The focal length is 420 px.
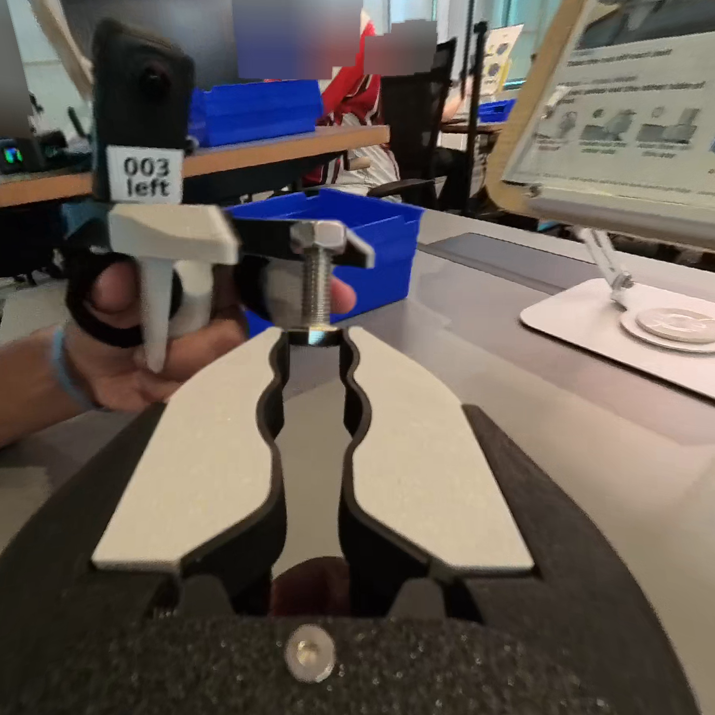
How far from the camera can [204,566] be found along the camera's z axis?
61mm

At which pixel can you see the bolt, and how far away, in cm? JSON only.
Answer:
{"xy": [317, 281], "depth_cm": 12.7}

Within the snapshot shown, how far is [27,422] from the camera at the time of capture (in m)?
0.271

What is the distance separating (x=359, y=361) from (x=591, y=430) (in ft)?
0.870

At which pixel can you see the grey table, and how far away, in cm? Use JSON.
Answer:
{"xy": [625, 486], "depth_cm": 27.1}

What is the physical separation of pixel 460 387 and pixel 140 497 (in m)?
0.315

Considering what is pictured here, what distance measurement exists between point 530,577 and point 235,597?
0.189 m

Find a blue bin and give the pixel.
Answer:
(376, 239)

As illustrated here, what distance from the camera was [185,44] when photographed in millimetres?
3209

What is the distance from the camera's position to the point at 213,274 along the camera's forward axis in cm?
20.4

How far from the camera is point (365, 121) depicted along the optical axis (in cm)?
137.4

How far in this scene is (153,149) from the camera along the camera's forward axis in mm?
211

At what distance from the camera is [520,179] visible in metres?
0.393

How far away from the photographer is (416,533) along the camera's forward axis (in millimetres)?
68

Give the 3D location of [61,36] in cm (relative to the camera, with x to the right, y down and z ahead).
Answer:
(-66.5, -71.5, 87.8)

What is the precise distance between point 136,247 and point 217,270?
8.0 cm

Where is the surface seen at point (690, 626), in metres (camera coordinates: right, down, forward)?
(0.147, 0.121, 0.203)

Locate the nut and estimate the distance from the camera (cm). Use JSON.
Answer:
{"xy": [314, 337], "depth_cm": 12.6}
